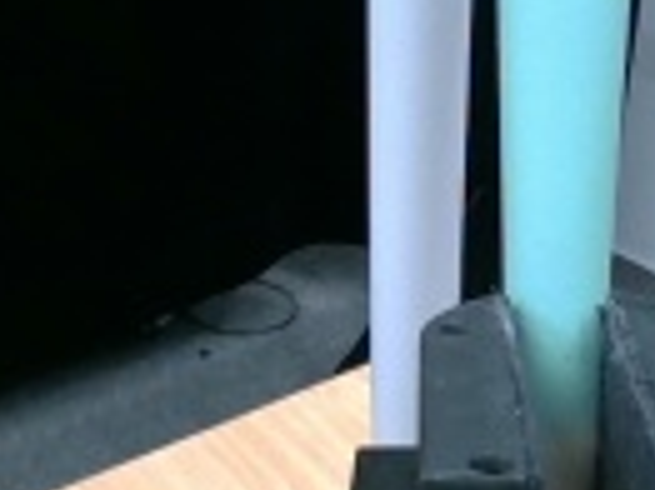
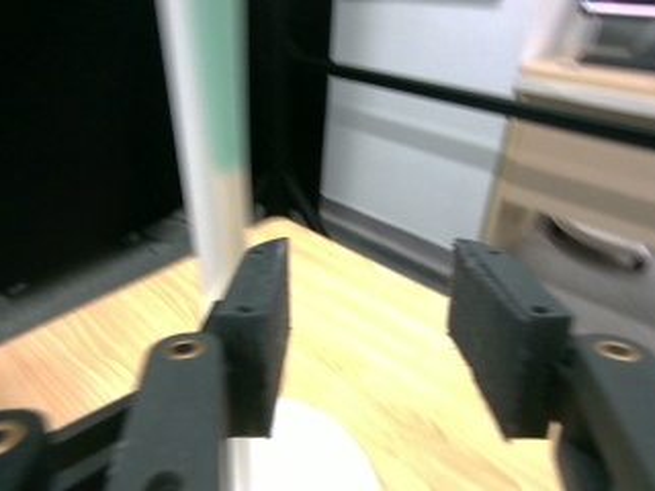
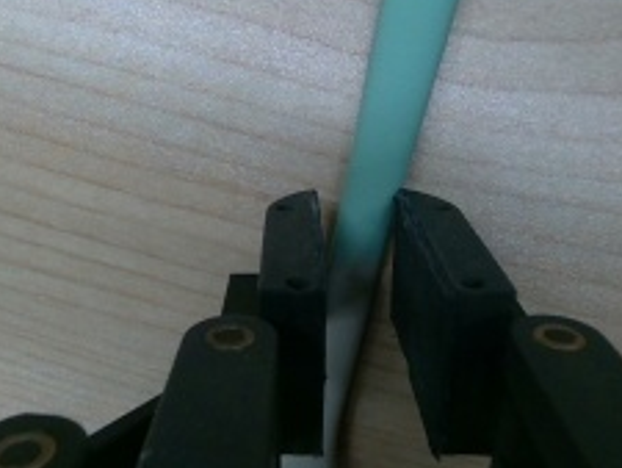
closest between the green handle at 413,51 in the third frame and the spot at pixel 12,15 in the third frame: The green handle at 413,51 in the third frame
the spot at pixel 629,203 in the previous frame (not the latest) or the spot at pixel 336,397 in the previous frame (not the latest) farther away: The spot at pixel 629,203 in the previous frame (not the latest)
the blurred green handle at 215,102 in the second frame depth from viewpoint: 0.5 ft
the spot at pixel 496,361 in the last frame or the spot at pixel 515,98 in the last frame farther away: The spot at pixel 515,98 in the last frame
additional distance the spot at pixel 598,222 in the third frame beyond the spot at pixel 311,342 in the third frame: 0.1 ft
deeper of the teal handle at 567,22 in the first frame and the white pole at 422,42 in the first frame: The white pole
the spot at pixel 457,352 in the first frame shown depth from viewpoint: 0.3 ft
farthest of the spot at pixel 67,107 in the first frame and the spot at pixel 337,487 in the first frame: The spot at pixel 67,107 in the first frame
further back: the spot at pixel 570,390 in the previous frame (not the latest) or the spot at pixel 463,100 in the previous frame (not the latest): The spot at pixel 463,100 in the previous frame (not the latest)
